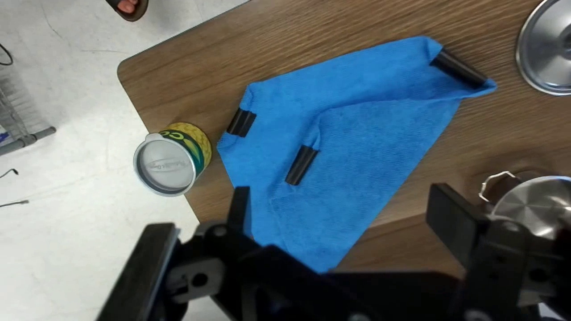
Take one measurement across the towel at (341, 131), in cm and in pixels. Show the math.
Actual size ≈ 17.3 cm
Edges: (279, 75), (400, 184)
Size in the image = √((400 − 279)² + (184 − 75)²) = 163 px
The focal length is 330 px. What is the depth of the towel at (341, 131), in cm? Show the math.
Distance from the camera = focal length × actual size / size in the image = 330 × 17.3 / 163 = 35.0 cm
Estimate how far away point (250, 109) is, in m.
0.34
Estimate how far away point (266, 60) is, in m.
0.33
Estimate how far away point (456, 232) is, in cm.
13.6
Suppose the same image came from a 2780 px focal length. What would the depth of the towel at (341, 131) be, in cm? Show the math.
Distance from the camera = focal length × actual size / size in the image = 2780 × 17.3 / 163 = 295.1 cm
